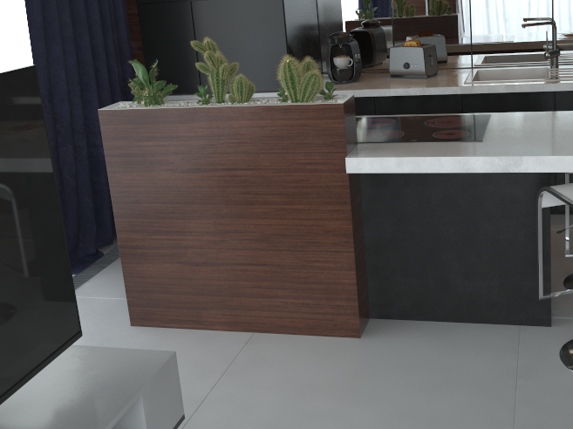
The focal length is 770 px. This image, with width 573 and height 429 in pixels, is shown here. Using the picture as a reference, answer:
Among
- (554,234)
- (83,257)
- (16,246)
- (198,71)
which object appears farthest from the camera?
(198,71)

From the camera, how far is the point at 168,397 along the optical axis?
2.08m

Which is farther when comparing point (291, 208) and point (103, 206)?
point (103, 206)

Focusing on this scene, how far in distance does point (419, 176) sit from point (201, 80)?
2.04 m

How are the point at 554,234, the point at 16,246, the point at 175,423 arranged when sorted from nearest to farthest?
the point at 16,246 → the point at 175,423 → the point at 554,234

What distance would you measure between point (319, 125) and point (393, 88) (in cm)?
151

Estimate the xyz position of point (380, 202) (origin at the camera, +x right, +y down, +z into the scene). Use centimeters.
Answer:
(38, -5, 311)

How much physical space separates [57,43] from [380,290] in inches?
83.2

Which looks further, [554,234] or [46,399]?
[554,234]

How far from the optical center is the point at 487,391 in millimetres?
2676

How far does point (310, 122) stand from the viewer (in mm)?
2904

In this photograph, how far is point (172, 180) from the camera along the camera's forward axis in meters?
3.17

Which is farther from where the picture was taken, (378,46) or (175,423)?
(378,46)

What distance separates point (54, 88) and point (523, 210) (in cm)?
247

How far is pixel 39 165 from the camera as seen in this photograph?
1870 mm

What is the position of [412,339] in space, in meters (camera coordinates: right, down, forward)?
(0.50, 0.50, 3.08)

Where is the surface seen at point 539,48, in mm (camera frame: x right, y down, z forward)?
(1562, -1023, 4605)

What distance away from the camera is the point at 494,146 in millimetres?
2828

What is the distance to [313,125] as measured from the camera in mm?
2905

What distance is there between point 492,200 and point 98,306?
1.89 m

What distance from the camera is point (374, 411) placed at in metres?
2.64

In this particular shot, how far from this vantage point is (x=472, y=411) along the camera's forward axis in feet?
8.45

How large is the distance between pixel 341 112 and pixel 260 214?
1.79 ft
